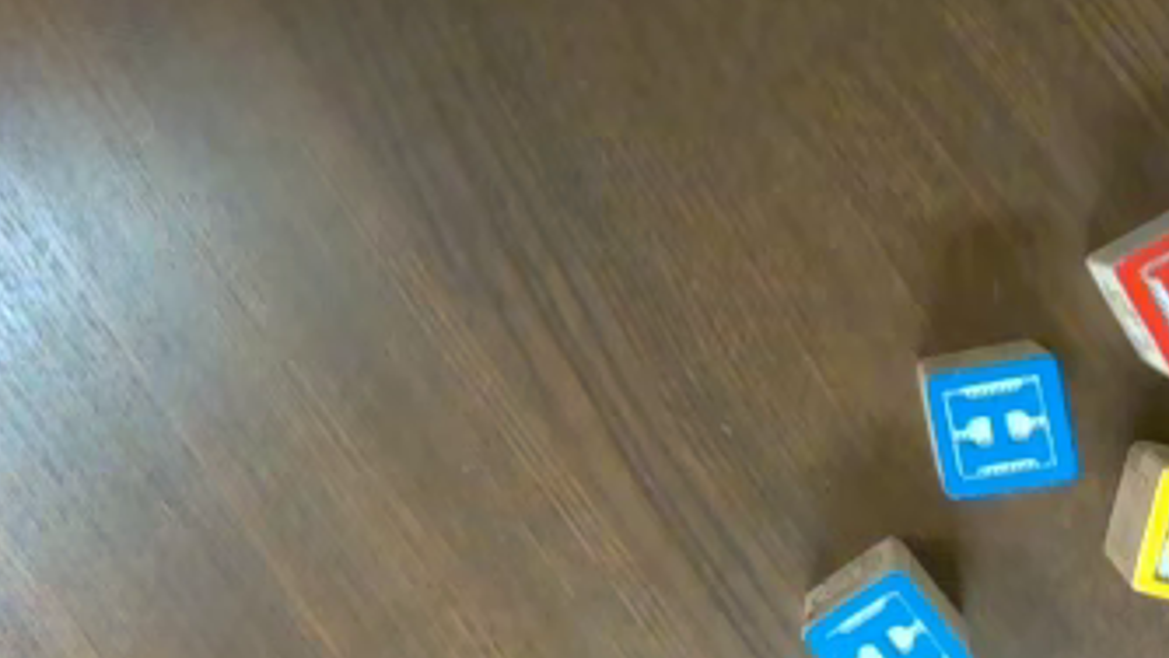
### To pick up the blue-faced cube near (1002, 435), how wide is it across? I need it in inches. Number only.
1.2

